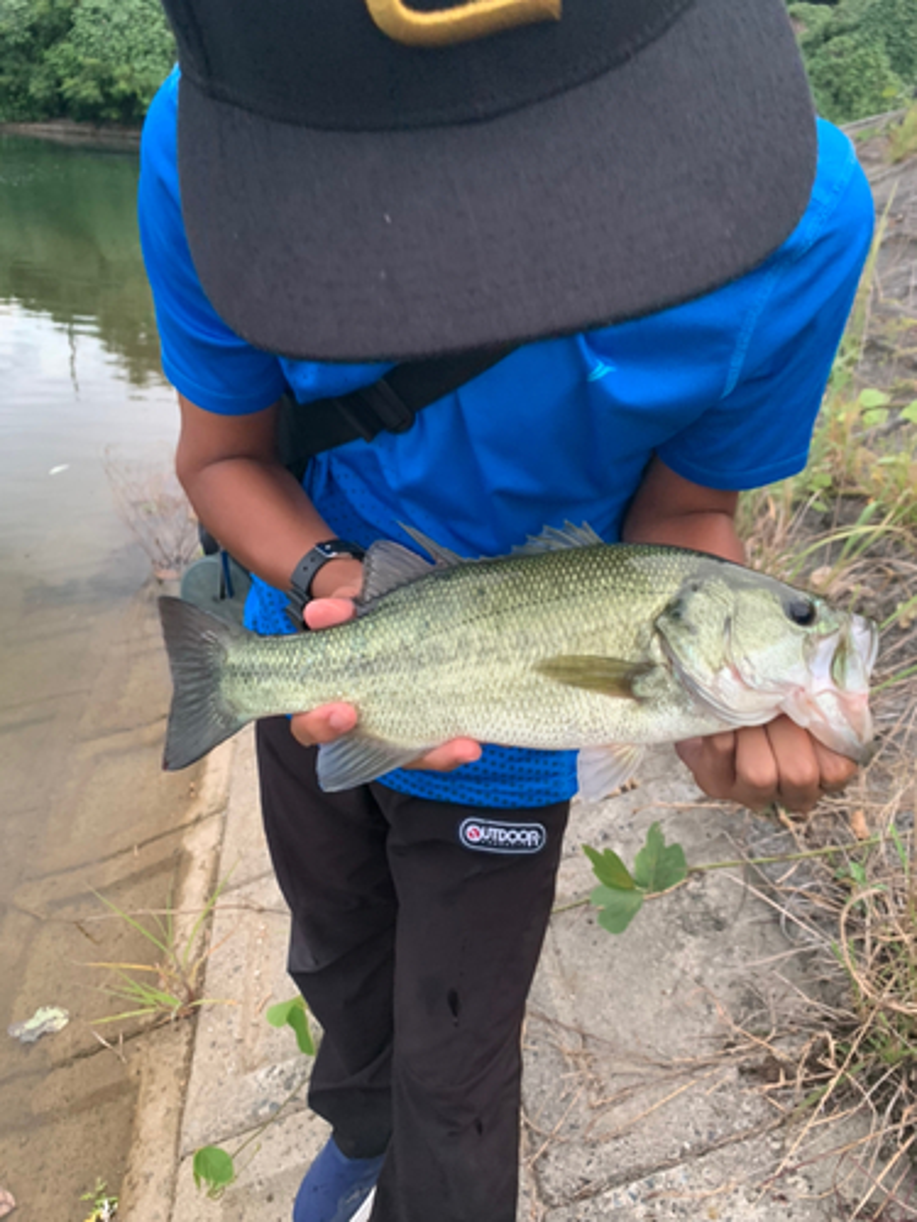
farther target (the blue t-shirt, the wristwatch) ... the wristwatch
viewer distance to point (732, 463) ... 550mm
farther one between point (365, 978) and point (421, 380) ... point (365, 978)
the black strap across chest depth value ... 533mm
true distance the blue t-shirt at pixel (544, 411) to the black strap across chest at pixel (375, 406) ... 99mm
